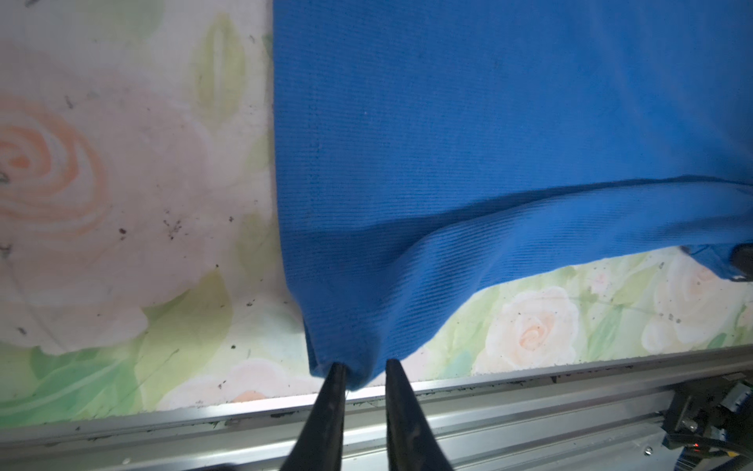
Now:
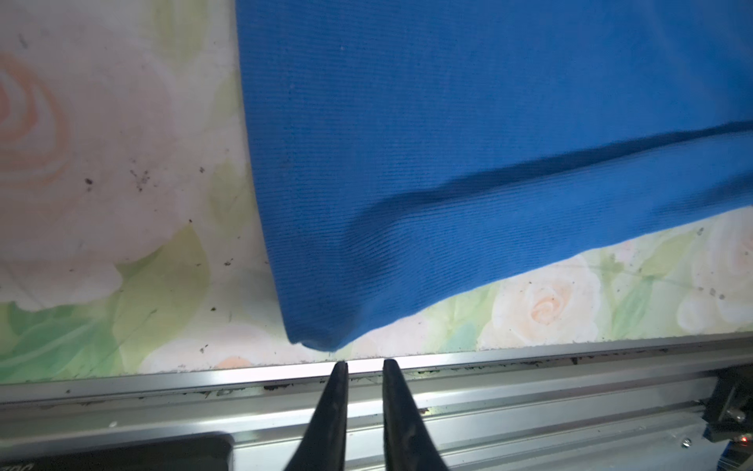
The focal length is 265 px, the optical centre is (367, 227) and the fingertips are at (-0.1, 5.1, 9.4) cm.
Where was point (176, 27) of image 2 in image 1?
[216, 91]
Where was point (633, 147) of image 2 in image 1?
[608, 185]
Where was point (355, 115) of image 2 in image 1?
[374, 170]
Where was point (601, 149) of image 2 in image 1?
[584, 185]
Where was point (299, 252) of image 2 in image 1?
[320, 287]
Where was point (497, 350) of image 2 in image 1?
[489, 374]
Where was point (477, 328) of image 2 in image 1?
[472, 355]
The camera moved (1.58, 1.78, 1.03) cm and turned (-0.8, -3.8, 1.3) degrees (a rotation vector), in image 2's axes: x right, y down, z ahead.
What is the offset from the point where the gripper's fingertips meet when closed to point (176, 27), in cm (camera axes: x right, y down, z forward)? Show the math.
Same point in image 1: (216, 91)
Lens distortion: small
Corrected for the turn = (216, 91) rotated by (0.8, 3.8, -1.3) degrees = (235, 94)
Parallax in y = 94 - 27 = 67 px
Pixels from centre = 94 - 227 = -133 px
Depth = (focal length * move down - pixels from centre * move ahead) / parallax = (265 * 1.78 - (-133) * 1.03) / 67 = (471.7 - (-136.99)) / 67 = 608.69 / 67 = 9.1 cm
Right of the camera ≈ -6.6 cm
Down from the camera ≈ -6.4 cm
From the fingertips = (right, down, depth) - fingertips = (-6.6, -6.4, 9.1) - (-0.1, 5.1, 9.4) = (-6.5, -11.5, -0.3) cm
Between the fingers? no
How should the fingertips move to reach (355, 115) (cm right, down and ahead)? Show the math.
Same point in image 1: (374, 170)
Lens distortion: small
Corrected for the turn = (374, 170) rotated by (0.8, 3.8, -1.3) degrees = (390, 166)
Parallax in y = 166 - 115 = 51 px
Pixels from centre = 166 - 227 = -61 px
Depth = (focal length * move down - pixels from centre * move ahead) / parallax = (265 * 1.78 - (-61) * 1.03) / 51 = (471.7 - (-62.83)) / 51 = 534.53 / 51 = 10.5 cm
Right of the camera ≈ -0.5 cm
Down from the camera ≈ -4.2 cm
From the fingertips = (right, down, depth) - fingertips = (-0.5, -4.2, 10.5) - (-0.1, 5.1, 9.4) = (-0.4, -9.3, 1.1) cm
Between the fingers? no
